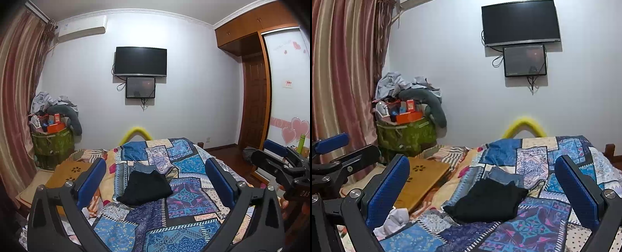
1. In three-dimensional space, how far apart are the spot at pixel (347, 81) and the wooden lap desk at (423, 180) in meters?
Around 1.34 metres.
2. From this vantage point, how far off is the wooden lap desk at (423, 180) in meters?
Around 0.87 metres.
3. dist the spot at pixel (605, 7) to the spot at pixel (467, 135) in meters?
Around 2.08 metres.
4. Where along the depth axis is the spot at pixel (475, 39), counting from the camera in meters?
Around 1.61 metres.
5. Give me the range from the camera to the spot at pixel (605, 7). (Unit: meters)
Around 0.99 metres.
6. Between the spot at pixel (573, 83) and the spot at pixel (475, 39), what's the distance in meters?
Around 1.06 metres.
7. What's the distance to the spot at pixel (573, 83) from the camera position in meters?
Around 1.38 metres.
